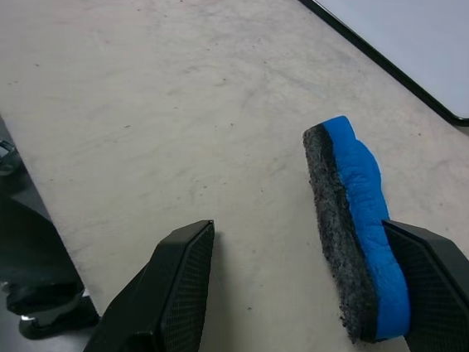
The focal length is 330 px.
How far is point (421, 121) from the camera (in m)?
0.169
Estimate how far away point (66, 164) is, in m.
0.118
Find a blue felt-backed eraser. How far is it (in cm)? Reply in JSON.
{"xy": [359, 226], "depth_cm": 9.3}
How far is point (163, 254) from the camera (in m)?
0.074
